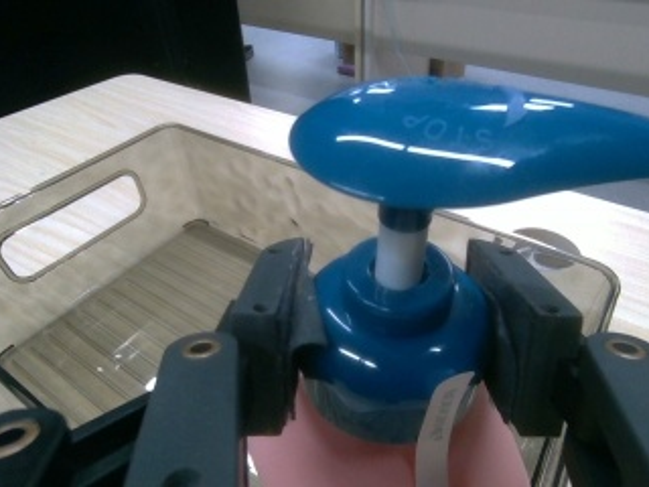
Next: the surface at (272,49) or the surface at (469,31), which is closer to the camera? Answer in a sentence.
It's the surface at (469,31).
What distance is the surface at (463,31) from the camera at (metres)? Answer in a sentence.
The surface at (463,31) sits about 1.43 meters away.
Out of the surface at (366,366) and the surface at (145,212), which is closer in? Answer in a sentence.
The surface at (366,366) is the nearer one.
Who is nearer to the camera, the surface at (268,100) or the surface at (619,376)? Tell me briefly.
Going with the surface at (619,376).
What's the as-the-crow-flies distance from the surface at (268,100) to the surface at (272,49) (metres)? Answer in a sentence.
My estimate is 0.74 meters.
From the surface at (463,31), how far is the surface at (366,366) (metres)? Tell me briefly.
About 1.61 meters, straight-line.
